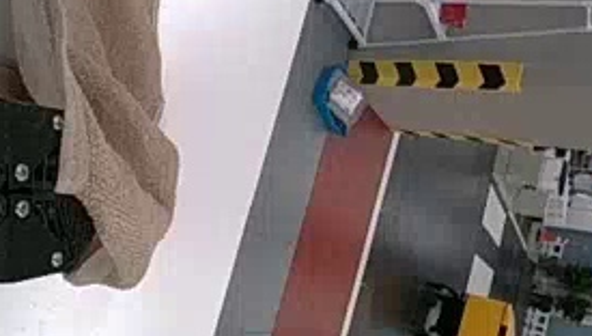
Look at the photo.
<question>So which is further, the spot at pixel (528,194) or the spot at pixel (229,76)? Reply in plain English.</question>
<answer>The more distant is the spot at pixel (528,194).</answer>
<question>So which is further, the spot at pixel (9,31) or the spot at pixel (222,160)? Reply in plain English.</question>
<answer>The spot at pixel (222,160) sits farther back.</answer>
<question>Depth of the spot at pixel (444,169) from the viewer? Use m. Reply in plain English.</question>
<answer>It's 4.330 metres away.</answer>
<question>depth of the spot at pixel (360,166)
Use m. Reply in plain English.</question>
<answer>That's 2.762 metres.</answer>
